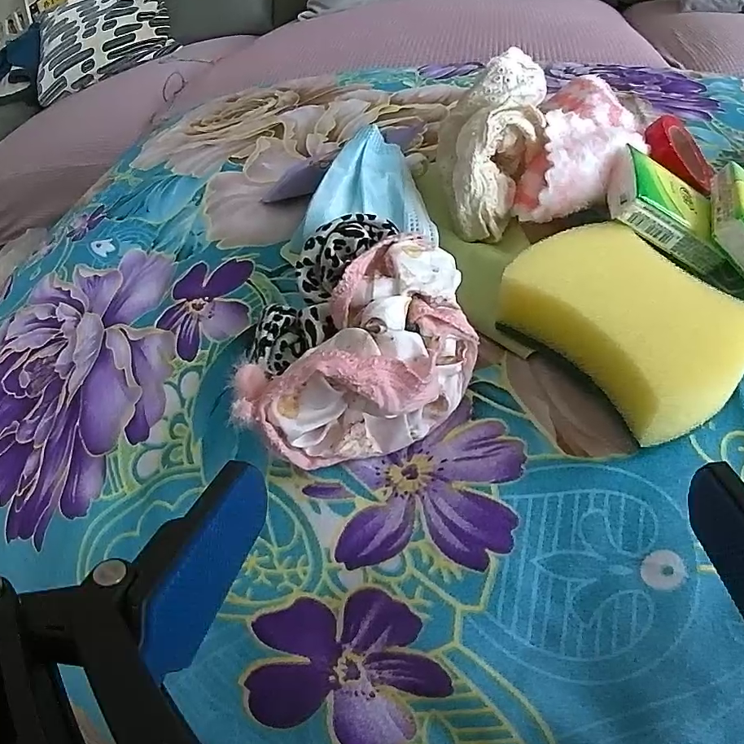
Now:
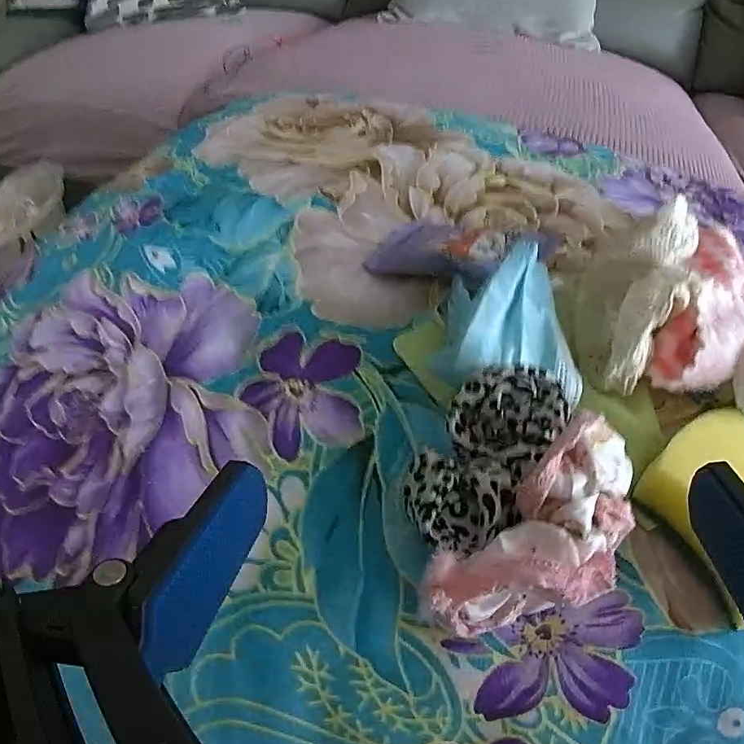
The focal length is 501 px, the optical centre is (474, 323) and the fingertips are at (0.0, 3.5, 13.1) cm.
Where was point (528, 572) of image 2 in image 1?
[312, 363]
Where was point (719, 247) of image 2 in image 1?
[583, 89]
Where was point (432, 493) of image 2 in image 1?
[264, 332]
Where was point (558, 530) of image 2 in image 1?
[359, 330]
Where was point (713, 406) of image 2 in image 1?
[585, 223]
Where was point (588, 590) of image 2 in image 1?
[392, 384]
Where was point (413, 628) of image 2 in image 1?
[278, 479]
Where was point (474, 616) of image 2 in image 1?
[291, 432]
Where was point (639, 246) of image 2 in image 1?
[473, 97]
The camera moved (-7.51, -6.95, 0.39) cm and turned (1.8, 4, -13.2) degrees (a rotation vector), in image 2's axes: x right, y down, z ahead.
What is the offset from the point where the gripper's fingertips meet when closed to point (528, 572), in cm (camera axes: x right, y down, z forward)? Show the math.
Same point in image 1: (312, 363)
Lens distortion: significant, but it mostly cancels in the depth
Corrected for the turn = (312, 363) rotated by (-1.8, -4, 13.2) degrees = (265, 337)
Parallax in x = 265 − 528 = -263 px
Pixels from centre = 265 − 474 = -209 px
Depth = (focal length × move right − pixels from centre × move ahead) ÷ parallax = (501 × (-7.51) − (-209) × 0.39) ÷ (-263) = (-3762.51 − (-81.51)) ÷ (-263) = -3681 ÷ (-263) = 14.0 cm
Right of the camera ≈ 1.7 cm
Down from the camera ≈ 7.7 cm
Offset = (right, down, depth) − fingertips = (1.7, 7.7, 14.0) − (0.0, 3.5, 13.1) = (1.7, 4.2, 0.9) cm
Would the fingertips close on that exact spot? no
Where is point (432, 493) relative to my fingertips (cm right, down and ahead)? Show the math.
Same point in image 1: (264, 332)
Lens distortion: small
Corrected for the turn = (264, 332) rotated by (-1.8, -4, 13.2) degrees = (224, 294)
Parallax in x = 224 − 432 = -208 px
Pixels from centre = 224 − 474 = -250 px
Depth = (focal length × move right − pixels from centre × move ahead) ÷ parallax = (501 × (-7.51) − (-250) × 0.39) ÷ (-208) = (-3762.51 − (-97.5)) ÷ (-208) = -3665.01 ÷ (-208) = 17.6 cm
Right of the camera ≈ -1.5 cm
Down from the camera ≈ 6.2 cm
Offset = (right, down, depth) − fingertips = (-1.5, 6.2, 17.6) − (0.0, 3.5, 13.1) = (-1.5, 2.7, 4.5) cm
Would the fingertips close on that exact spot? no
